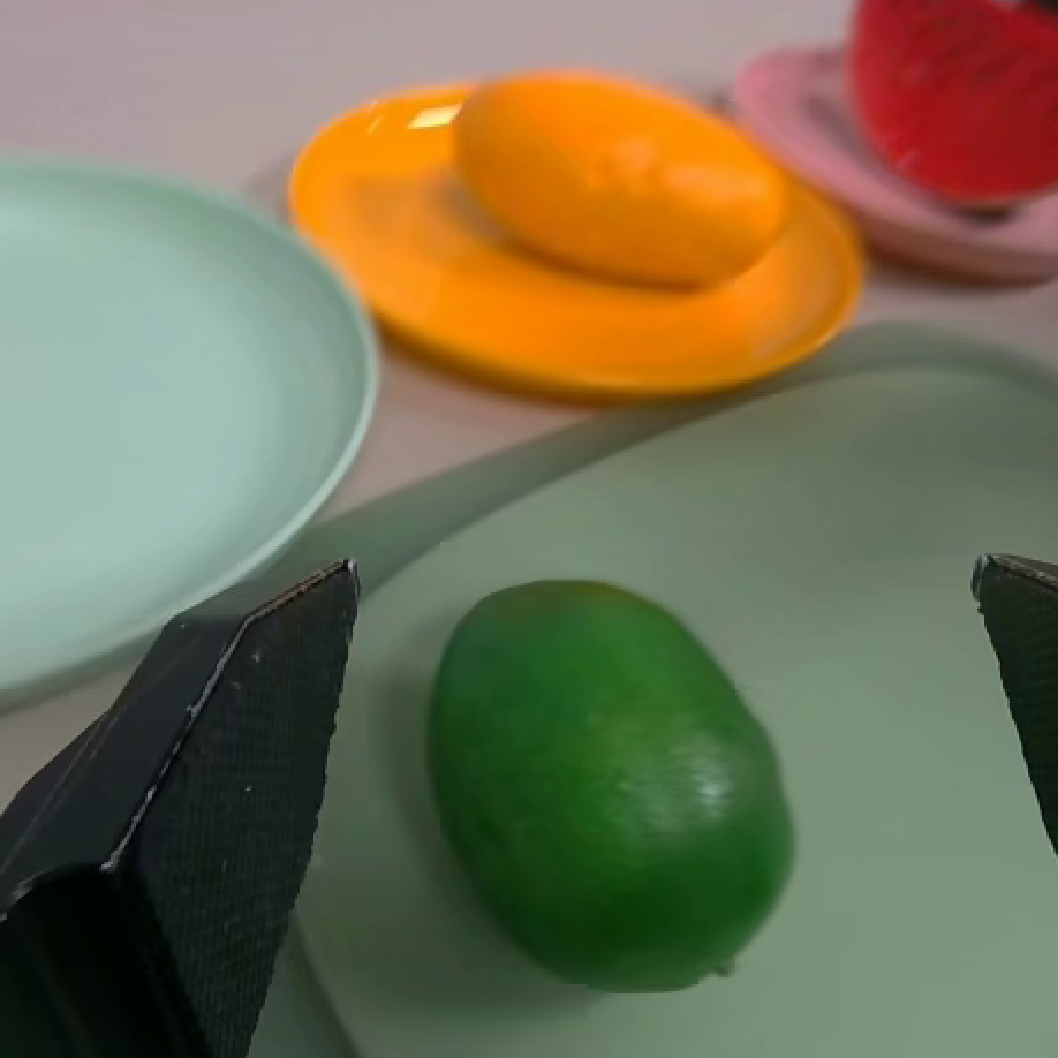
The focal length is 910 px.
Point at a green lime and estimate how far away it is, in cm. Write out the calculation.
Position in the image: (607, 782)
Opposite edges: (508, 589), (703, 978)
Size in pixels = √((703 − 508)² + (978 − 589)²) = 435 px
Real size ≈ 7.0 cm
Distance = focal length × real size ÷ size in pixels = 910 × 7.0 ÷ 435 = 14.6 cm
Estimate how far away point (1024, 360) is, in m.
0.322
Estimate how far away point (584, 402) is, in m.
0.264
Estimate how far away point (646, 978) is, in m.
0.135
